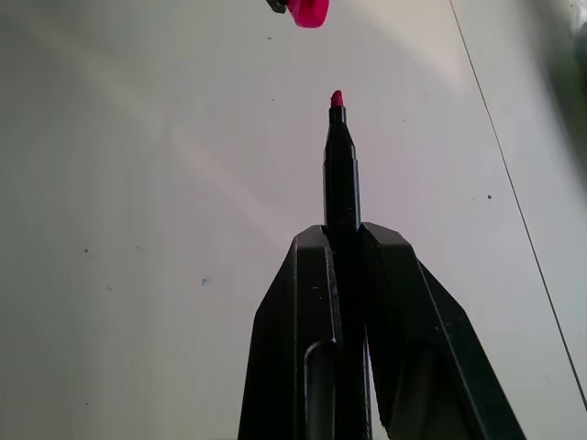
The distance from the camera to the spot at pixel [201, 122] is 20.9 cm.
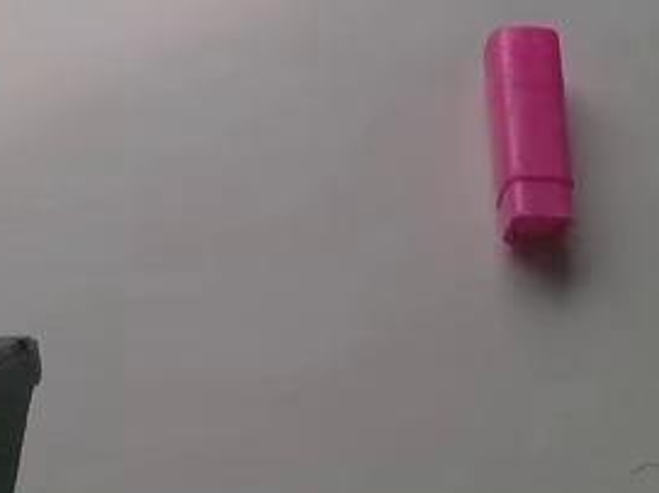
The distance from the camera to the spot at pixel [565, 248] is 14.0 cm.
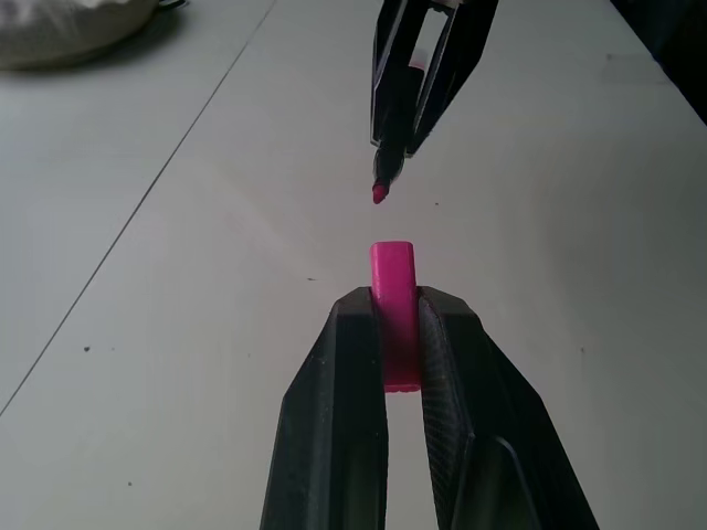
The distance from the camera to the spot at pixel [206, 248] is 24.8 cm.
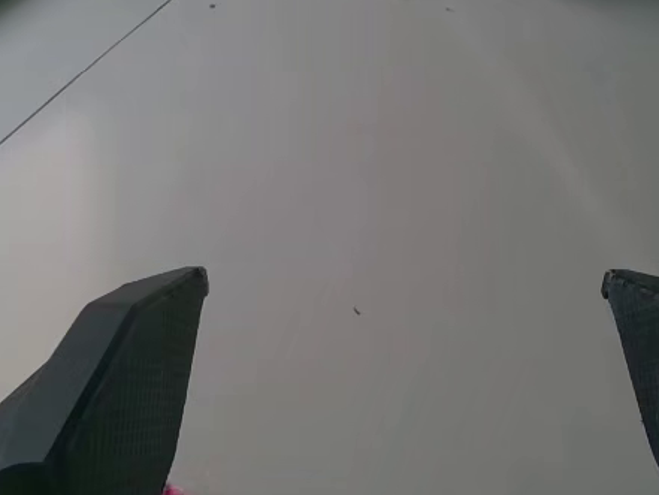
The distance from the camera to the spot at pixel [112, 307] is 7.6 cm.
